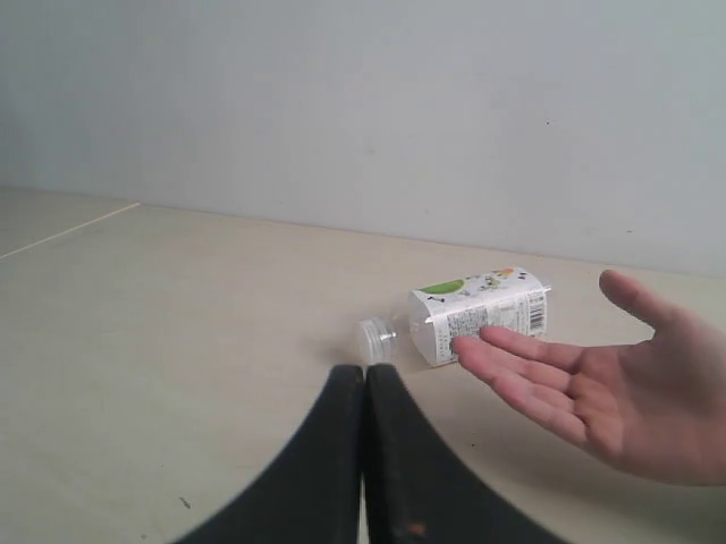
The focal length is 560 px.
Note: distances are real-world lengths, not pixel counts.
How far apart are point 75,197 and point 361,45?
2.507ft

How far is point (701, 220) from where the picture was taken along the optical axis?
0.61 m

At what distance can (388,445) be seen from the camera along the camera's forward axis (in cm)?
8.4

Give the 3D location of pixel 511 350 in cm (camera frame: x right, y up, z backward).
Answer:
(9.7, -6.5, -36.2)

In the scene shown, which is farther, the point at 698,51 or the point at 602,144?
the point at 602,144

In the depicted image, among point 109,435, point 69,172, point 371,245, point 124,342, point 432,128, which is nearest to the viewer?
point 109,435

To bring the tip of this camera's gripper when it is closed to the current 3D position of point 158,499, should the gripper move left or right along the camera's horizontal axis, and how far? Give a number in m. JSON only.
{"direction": "left", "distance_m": 0.147}

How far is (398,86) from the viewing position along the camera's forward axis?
28.29 inches

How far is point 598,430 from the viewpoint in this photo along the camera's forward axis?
11.75 inches

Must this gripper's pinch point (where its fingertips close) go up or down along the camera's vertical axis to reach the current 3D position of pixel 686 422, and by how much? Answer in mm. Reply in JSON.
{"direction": "down", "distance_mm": 52}

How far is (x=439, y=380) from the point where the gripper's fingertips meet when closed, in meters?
0.39

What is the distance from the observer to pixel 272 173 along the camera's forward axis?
0.90 meters

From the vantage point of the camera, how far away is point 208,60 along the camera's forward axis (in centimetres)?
85.3

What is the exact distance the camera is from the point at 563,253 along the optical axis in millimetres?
704

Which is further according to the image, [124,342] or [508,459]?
[124,342]

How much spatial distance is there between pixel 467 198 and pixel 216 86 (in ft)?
1.41

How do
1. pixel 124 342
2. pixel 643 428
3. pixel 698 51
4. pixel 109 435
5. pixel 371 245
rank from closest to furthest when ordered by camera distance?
pixel 643 428 → pixel 109 435 → pixel 698 51 → pixel 124 342 → pixel 371 245

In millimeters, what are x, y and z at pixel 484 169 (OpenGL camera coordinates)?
(157, 102, -709)

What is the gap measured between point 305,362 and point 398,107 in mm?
365

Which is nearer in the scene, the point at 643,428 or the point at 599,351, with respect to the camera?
the point at 643,428

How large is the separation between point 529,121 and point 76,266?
65.6 cm

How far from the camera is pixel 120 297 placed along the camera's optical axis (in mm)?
718

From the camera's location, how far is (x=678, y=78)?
0.56 m

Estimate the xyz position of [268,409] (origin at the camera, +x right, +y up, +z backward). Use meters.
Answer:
(-0.080, -0.138, -0.485)

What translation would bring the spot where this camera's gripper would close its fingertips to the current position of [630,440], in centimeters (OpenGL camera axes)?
(13.7, -6.5, -17.1)

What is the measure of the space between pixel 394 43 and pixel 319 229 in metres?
0.31

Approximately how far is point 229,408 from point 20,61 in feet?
3.09
